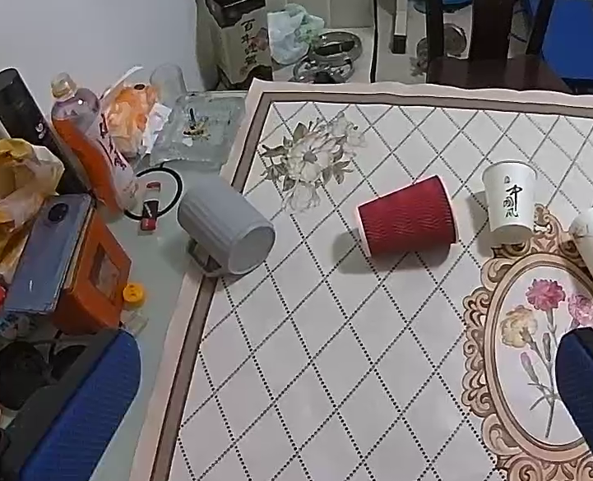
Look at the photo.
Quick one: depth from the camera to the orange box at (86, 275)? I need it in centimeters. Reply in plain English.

Close to 53.5 centimetres.

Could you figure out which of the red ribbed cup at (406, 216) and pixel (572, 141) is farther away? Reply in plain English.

Pixel (572, 141) is more distant.

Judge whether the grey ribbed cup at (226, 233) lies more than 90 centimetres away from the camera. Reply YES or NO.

NO

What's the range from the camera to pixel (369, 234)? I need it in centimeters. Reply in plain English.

Around 56.8 centimetres.

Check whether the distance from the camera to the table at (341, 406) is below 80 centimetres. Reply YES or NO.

YES

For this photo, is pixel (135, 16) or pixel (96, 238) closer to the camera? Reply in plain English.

It's pixel (96, 238).

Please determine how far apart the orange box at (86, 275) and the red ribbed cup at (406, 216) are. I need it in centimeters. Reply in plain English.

Looks like 36.8 centimetres.

